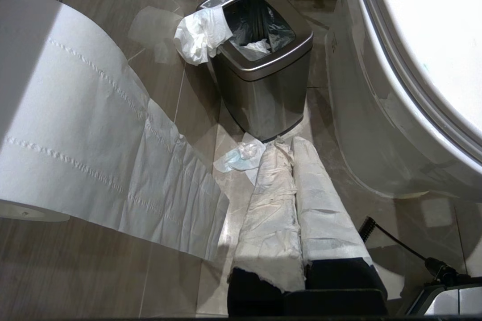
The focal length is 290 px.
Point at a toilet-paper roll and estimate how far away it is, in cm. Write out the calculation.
Pixel: (85, 155)
Opposite edges: (77, 216), (118, 48)
Apparent span = √((118 − 77)² + (216 − 48)²) = 173 px
True span ≈ 9.5 cm
Distance from the camera = focal length × true span / apparent span = 290 × 9.5 / 173 = 15.9 cm
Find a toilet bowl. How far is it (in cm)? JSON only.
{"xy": [436, 63], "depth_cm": 31.9}
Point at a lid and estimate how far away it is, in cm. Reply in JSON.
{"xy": [469, 43], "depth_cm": 32.8}
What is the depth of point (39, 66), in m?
0.13
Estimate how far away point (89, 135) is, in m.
0.15
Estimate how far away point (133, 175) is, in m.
0.19
